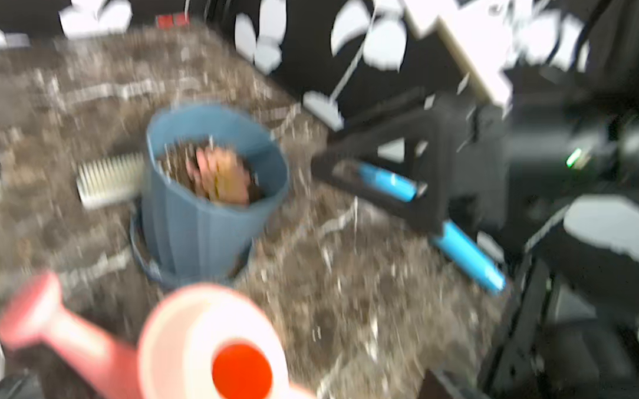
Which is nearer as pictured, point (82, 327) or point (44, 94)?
point (82, 327)

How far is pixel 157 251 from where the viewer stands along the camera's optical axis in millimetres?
361

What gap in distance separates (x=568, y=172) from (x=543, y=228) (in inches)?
19.54

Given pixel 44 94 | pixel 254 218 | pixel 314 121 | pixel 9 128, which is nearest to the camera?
pixel 254 218

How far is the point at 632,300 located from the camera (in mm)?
672

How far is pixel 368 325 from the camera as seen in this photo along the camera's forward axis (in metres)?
0.469

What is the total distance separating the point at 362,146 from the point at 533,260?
57.4 centimetres

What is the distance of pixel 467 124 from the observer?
217mm

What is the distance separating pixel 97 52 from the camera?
0.554m

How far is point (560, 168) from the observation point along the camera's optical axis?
0.236m

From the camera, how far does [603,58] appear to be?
0.225m

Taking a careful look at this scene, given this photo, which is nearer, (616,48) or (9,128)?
(616,48)

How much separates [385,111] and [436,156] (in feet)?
0.118

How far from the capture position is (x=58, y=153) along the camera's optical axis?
0.407m

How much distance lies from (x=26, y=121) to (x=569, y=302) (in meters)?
0.773

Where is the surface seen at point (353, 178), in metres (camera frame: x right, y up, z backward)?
(0.017, 0.012, -0.240)

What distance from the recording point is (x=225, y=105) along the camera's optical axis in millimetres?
615

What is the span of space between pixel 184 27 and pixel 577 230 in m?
0.713

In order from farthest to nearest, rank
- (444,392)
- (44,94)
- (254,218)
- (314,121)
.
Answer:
(314,121)
(44,94)
(254,218)
(444,392)

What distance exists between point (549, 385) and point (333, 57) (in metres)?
0.551

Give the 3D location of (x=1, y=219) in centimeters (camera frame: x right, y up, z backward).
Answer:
(-30.8, -2.0, -33.1)

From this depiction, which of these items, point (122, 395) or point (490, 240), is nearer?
point (122, 395)

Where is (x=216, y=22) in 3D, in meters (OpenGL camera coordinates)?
(-0.232, 0.376, -0.840)
